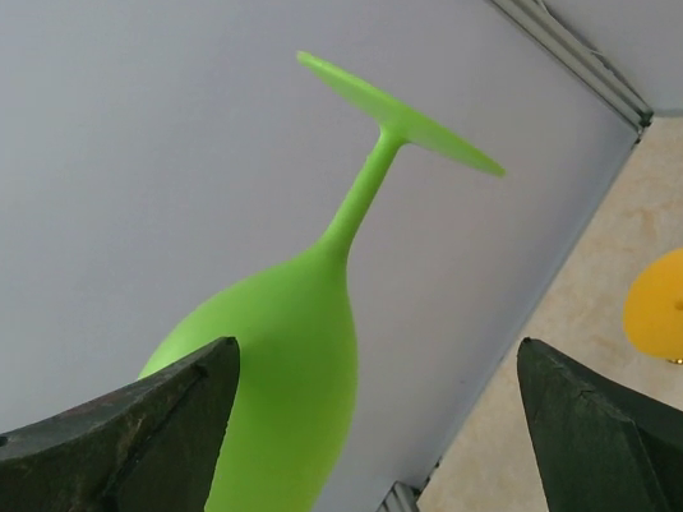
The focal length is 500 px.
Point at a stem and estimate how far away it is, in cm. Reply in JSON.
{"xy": [340, 233], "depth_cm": 17.7}
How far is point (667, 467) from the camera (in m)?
0.071
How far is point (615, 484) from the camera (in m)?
0.087
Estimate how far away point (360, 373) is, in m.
0.786
